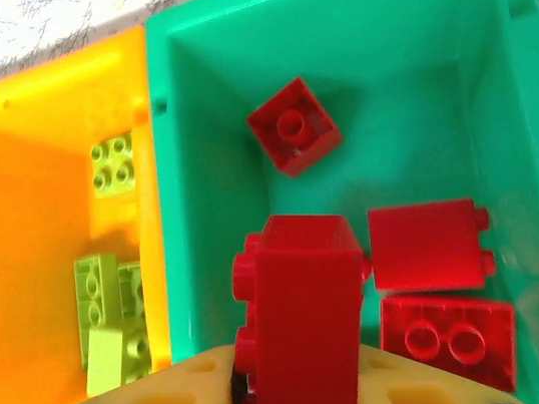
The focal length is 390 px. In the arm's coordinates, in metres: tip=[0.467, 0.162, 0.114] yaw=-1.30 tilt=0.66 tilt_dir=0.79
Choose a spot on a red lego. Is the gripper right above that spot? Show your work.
Red lego: pixel (292, 126)
Spot straight below the gripper: (292, 363)
Gap right in the picture ~ -0.025 m
Gap up in the picture ~ 0.086 m
Picture right, in the arm's axes = (cos(yaw), sin(yaw)) = (cos(-1.30), sin(-1.30)) = (0.267, -0.964)
Picture up, in the arm's axes = (-sin(yaw), cos(yaw)) = (0.964, 0.267)
Move = gap right * picture right + gap up * picture up = -0.025 * (0.267, -0.964) + 0.086 * (0.964, 0.267) = (0.076, 0.047) m
Goal = tip + move = (0.467, 0.162) + (0.076, 0.047) = (0.543, 0.209) m
Length of the move = sqrt(0.076**2 + 0.047**2) = 0.089 m
Lined up (within 0.02 m)? 0.089 >= 0.02, so no
